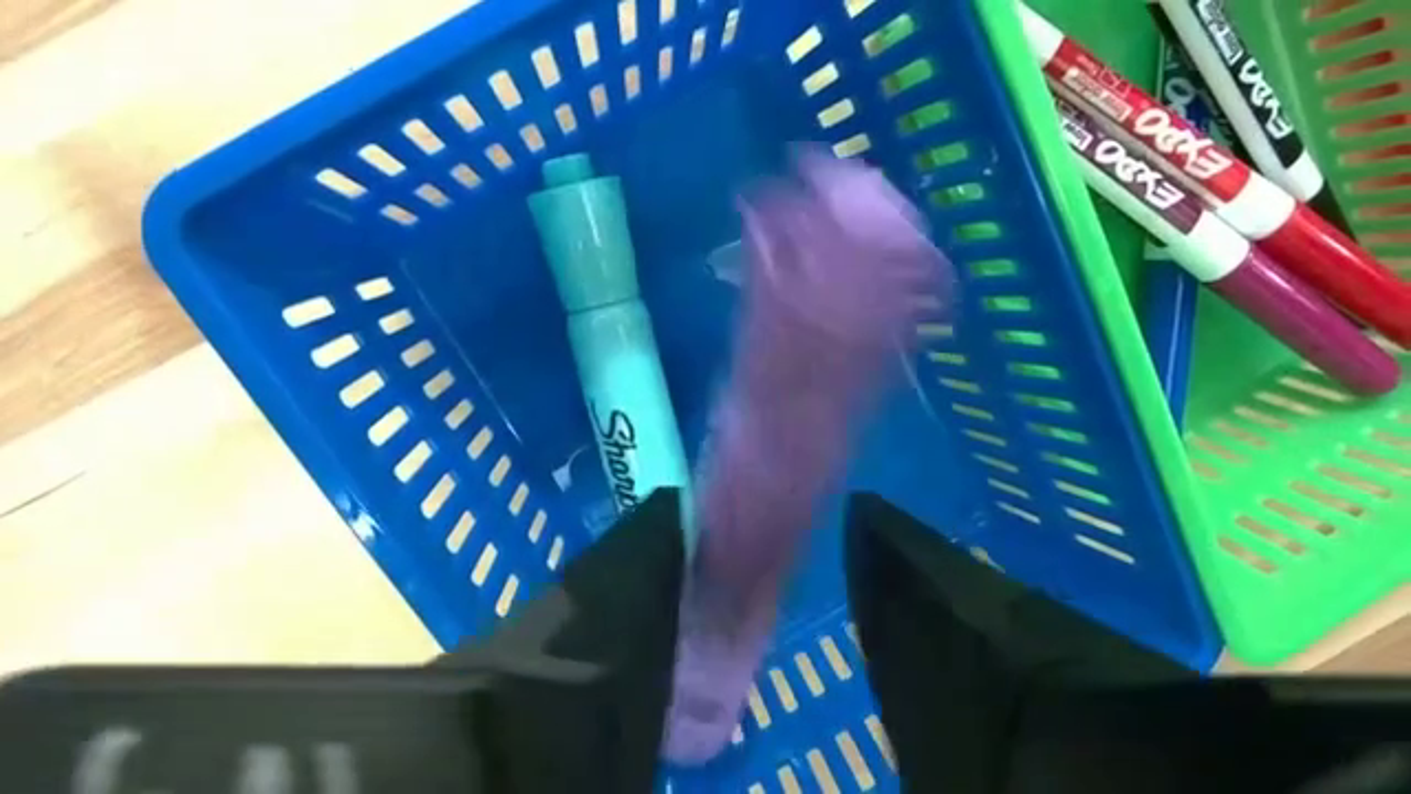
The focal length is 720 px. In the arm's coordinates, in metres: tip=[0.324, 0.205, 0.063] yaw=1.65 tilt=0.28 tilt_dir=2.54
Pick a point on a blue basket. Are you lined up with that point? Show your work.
Blue basket: at (397, 263)
Spot straight below the gripper: (713, 457)
Gap right in the image ≈ -0.064 m
Gap up in the image ≈ 0.042 m
Image right, in the arm's axes = (cos(yaw), sin(yaw)) = (cos(1.65), sin(1.65)) = (-0.079, 0.997)
Image up, in the arm's axes = (-sin(yaw), cos(yaw)) = (-0.997, -0.079)
Move = gap right × image right + gap up × image up = -0.064 × (-0.079, 0.997) + 0.042 × (-0.997, -0.079) = (-0.037, -0.067) m
Goal = tip + move = (0.324, 0.205) + (-0.037, -0.067) = (0.287, 0.138) m
Distance to move = √((-0.037)² + (-0.067)²) = 0.077 m
Lined up (within 0.02 m)? 0.077 ≥ 0.02, so no
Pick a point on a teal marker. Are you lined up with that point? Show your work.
Teal marker: at (607, 378)
Spot straight below the gripper: (713, 457)
Gap right in the image ≈ -0.024 m
Gap up in the image ≈ 0.020 m
Image right, in the arm's axes = (cos(yaw), sin(yaw)) = (cos(1.65), sin(1.65)) = (-0.079, 0.997)
Image up, in the arm's axes = (-sin(yaw), cos(yaw)) = (-0.997, -0.079)
Move = gap right × image right + gap up × image up = -0.024 × (-0.079, 0.997) + 0.020 × (-0.997, -0.079) = (-0.018, -0.026) m
Goal = tip + move = (0.324, 0.205) + (-0.018, -0.026) = (0.306, 0.179) m
Distance to move = √((-0.018)² + (-0.026)²) = 0.032 m
Lined up (within 0.02 m)? 0.032 ≥ 0.02, so no
